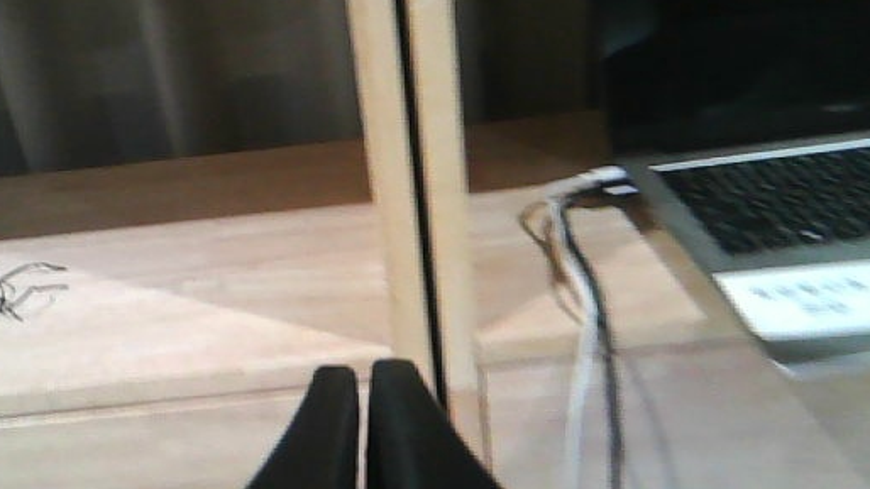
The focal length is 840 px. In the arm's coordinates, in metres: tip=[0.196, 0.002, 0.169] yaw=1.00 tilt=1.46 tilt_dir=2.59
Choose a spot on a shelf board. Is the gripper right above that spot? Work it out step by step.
Shelf board: pixel (181, 300)
Spot straight below the gripper: below the picture
Offset right in the picture ≈ -0.126 m
Offset up in the picture ≈ 0.311 m
Picture right, in the arm's axes = (cos(yaw), sin(yaw)) = (cos(1.00), sin(1.00)) = (0.540, 0.841)
Picture up, in the arm's axes = (-sin(yaw), cos(yaw)) = (-0.841, 0.540)
Move = offset right × picture right + offset up × picture up = -0.126 × (0.540, 0.841) + 0.311 × (-0.841, 0.540) = (-0.330, 0.062) m
Target = tip + move = (0.196, 0.002) + (-0.330, 0.062) = (-0.134, 0.064) m
Distance to move = √((-0.330)² + 0.062²) = 0.336 m
Lined up (within 0.02 m)? 0.336 ≥ 0.02, so no
